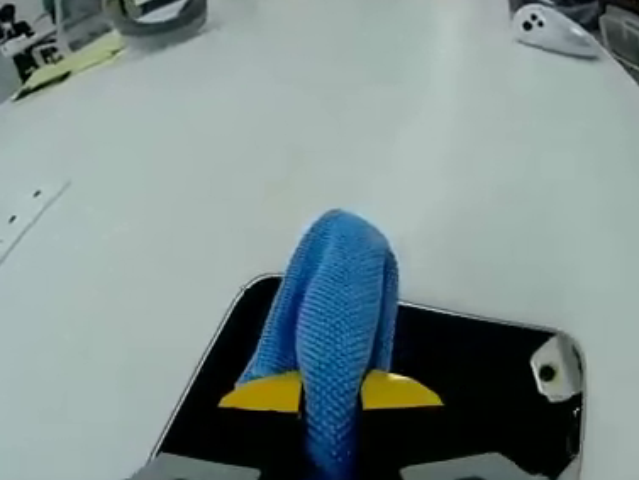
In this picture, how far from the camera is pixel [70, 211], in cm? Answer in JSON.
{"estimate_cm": 22.6}
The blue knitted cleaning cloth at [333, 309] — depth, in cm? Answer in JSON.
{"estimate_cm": 10.9}
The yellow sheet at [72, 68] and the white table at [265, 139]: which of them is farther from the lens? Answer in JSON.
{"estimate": "yellow sheet"}
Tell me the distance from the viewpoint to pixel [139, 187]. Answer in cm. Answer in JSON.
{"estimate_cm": 23.5}
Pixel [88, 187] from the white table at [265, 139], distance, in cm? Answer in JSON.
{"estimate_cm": 15.1}
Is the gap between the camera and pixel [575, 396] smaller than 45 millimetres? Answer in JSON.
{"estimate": false}
